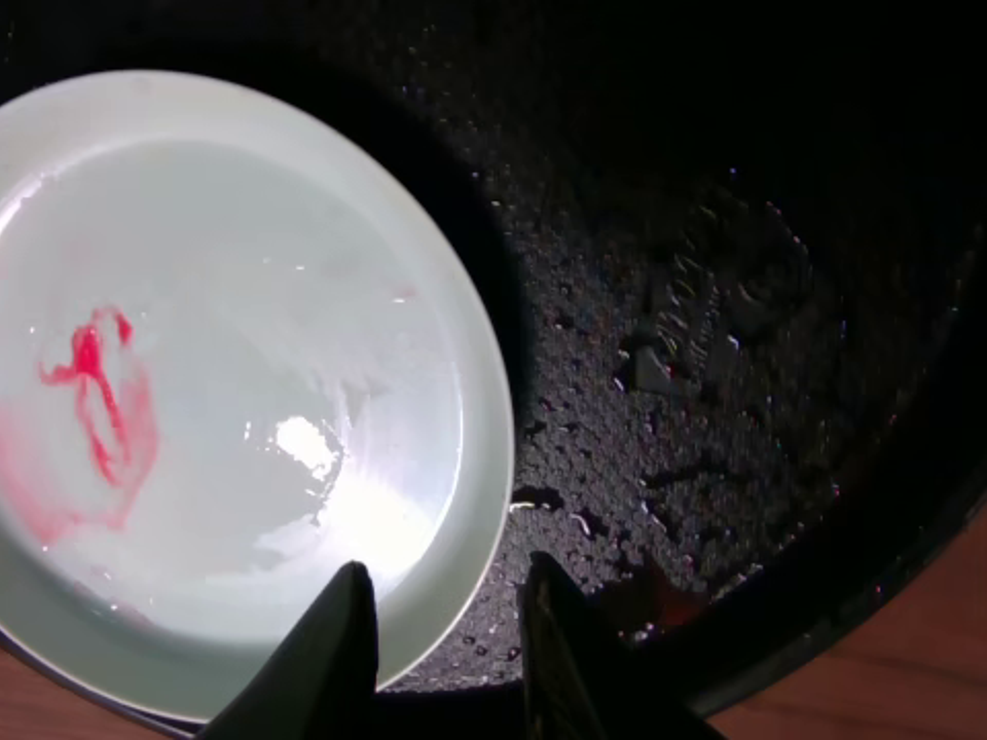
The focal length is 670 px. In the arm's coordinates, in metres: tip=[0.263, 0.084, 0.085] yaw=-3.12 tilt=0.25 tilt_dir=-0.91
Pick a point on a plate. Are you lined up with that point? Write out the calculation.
Plate: pixel (192, 389)
Going straight down, the gripper lands at: (480, 426)
Offset right in the picture ≈ -0.086 m
Offset up in the picture ≈ 0.005 m
Picture right, in the arm's axes = (cos(yaw), sin(yaw)) = (cos(-3.12), sin(-3.12)) = (-1.000, -0.022)
Picture up, in the arm's axes = (-sin(yaw), cos(yaw)) = (0.022, -1.000)
Move = offset right · picture right + offset up · picture up = -0.086 · (-1.000, -0.022) + 0.005 · (0.022, -1.000) = (0.086, -0.003) m
New position = tip + move = (0.263, 0.084) + (0.086, -0.003) = (0.349, 0.081) m
Distance to move = √(0.086² + (-0.003)²) = 0.086 m
Lined up (within 0.02 m)? 0.086 ≥ 0.02, so no
